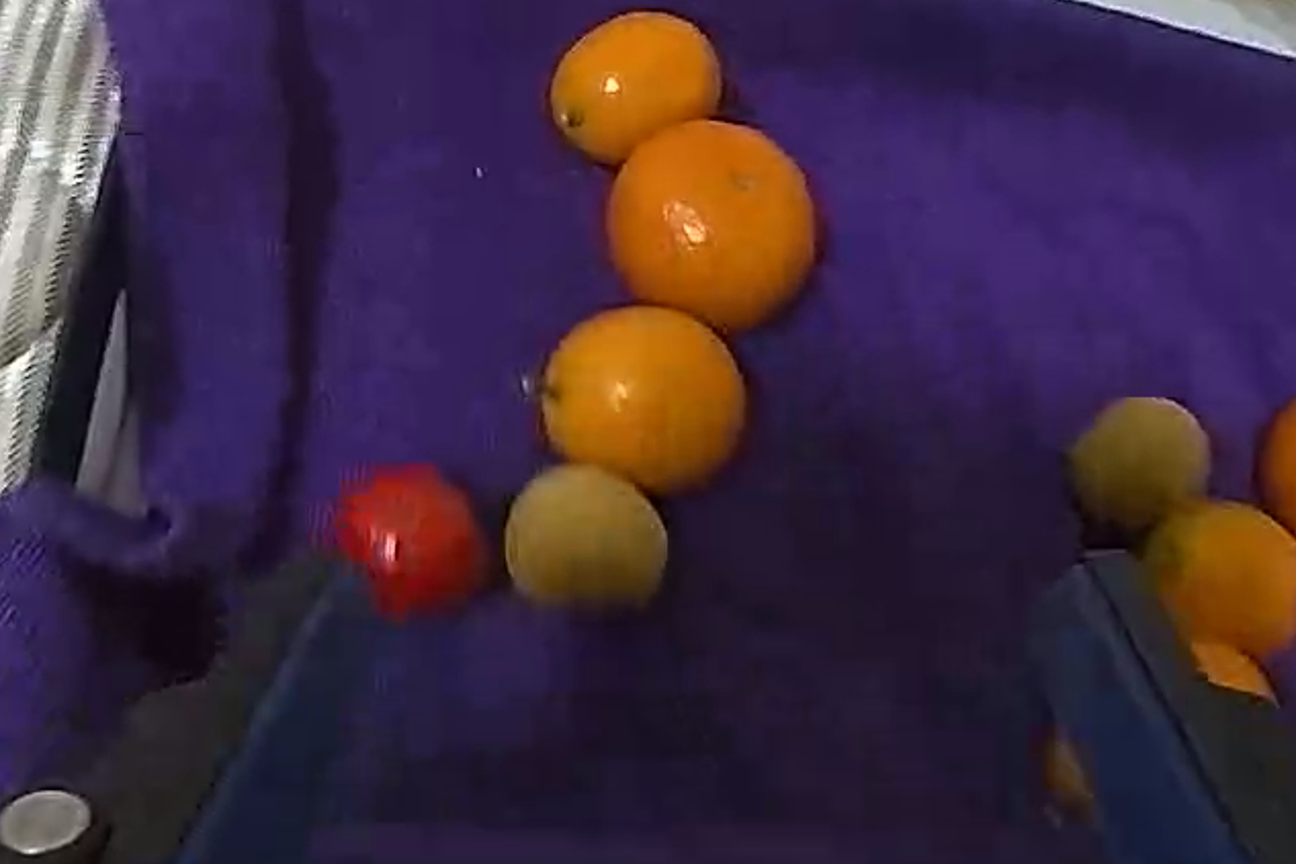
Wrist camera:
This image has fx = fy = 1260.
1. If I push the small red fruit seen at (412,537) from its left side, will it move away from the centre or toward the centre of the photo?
toward the centre
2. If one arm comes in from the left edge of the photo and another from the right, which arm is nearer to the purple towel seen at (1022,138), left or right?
right
